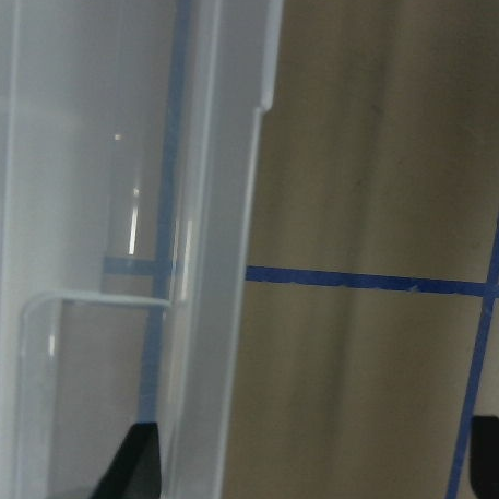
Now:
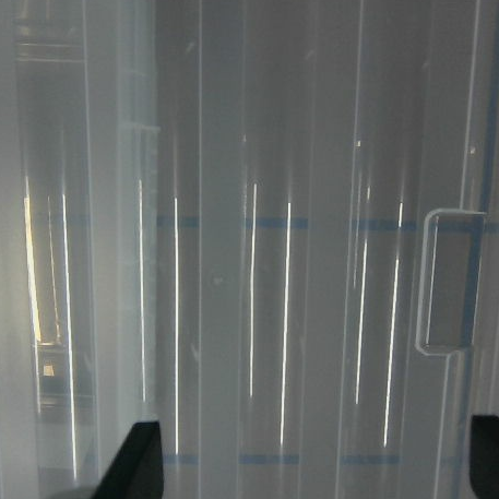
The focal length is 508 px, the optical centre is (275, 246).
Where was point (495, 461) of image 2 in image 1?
on the gripper
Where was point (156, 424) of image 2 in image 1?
on the gripper
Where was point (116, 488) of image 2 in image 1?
on the gripper
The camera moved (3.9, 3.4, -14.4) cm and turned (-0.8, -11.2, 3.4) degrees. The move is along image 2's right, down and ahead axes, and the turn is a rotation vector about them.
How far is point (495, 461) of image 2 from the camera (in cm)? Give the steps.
Same point in image 1: it moves with the camera, so can't triangulate
Depth: about 12.9 cm
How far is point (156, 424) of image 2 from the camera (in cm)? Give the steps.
Same point in image 1: it moves with the camera, so can't triangulate
Depth: about 14.6 cm
